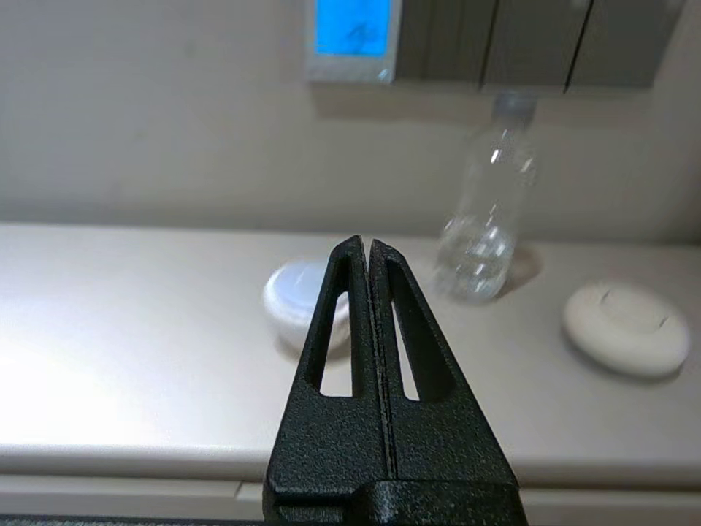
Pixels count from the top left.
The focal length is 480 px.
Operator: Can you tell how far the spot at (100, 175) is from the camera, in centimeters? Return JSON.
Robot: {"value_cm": 53.8}
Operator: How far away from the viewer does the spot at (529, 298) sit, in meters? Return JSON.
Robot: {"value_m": 0.477}
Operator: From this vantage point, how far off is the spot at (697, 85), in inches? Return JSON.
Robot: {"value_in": 18.8}
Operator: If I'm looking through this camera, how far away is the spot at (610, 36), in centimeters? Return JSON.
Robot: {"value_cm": 44.2}
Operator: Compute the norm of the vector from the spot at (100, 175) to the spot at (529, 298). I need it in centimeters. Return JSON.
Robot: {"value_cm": 49.1}
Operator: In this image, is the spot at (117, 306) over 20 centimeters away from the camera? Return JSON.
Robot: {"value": true}
